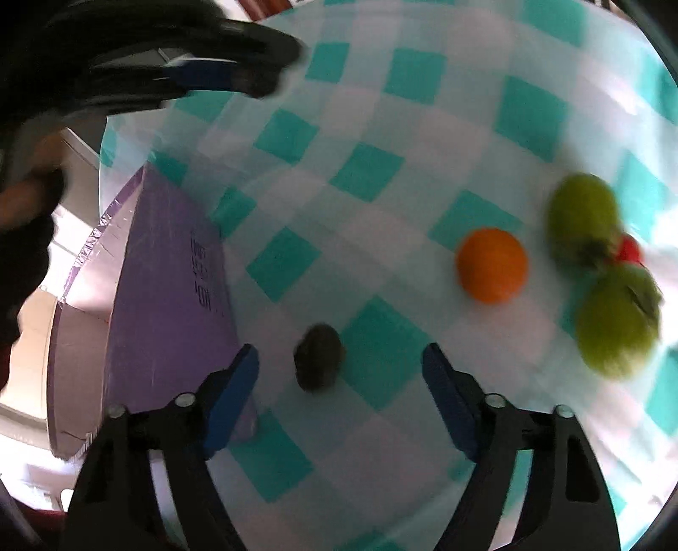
The depth of the purple box at 169,276 is 15.8 centimetres.
The surface at 357,285 is at a depth of 18.2 centimetres.
Measured from the camera, the farther of the surface at 448,71 and the surface at 298,141 is the surface at 298,141.
The actual distance between the purple box at 169,276 and the surface at 448,71 is close to 27.0 centimetres.
In this image, the depth of the surface at 376,173 is roughly 21.3 centimetres.
As the crow flies, the surface at 448,226 to the surface at 376,173 is 8.2 centimetres.
Measured point to point, the surface at 357,285 and the surface at 341,166 are 12.3 centimetres apart.
The camera is separated from the surface at 464,136 by 16.9 centimetres.
